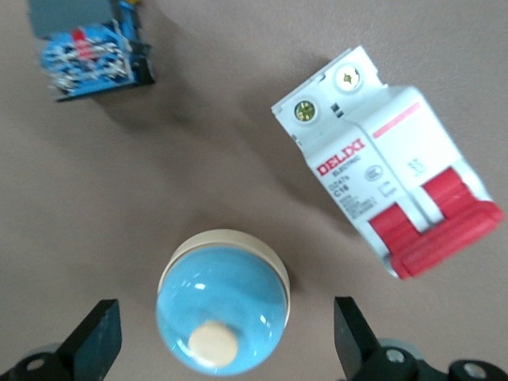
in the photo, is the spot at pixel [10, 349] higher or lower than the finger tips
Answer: Lower.
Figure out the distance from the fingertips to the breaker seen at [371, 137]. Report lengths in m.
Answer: ~0.105m.
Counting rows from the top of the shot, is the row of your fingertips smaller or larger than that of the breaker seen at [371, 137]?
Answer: Larger.
